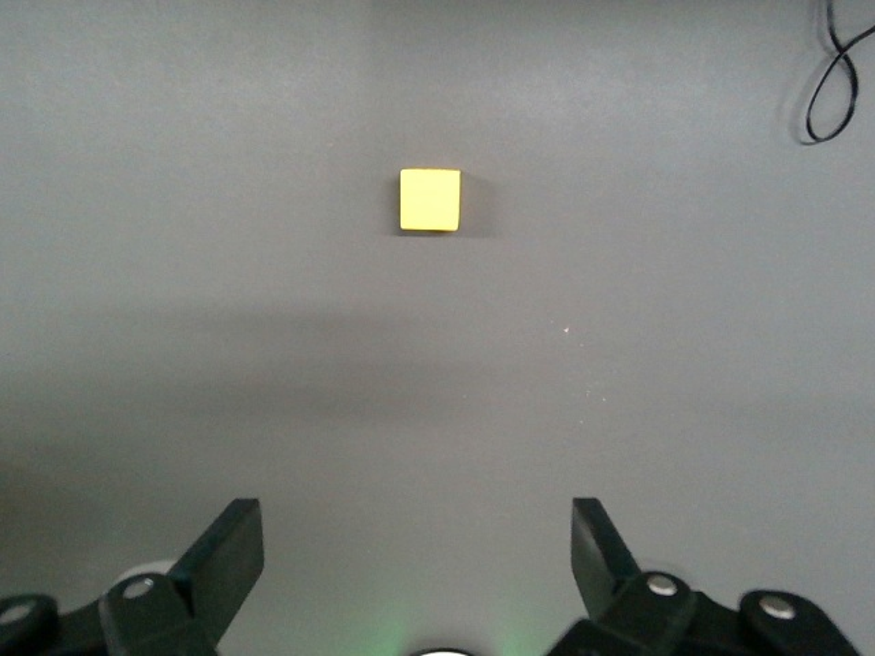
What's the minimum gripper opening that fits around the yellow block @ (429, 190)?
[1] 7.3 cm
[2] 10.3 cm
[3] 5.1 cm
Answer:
3
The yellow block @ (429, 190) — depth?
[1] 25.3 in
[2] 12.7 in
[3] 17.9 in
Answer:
3
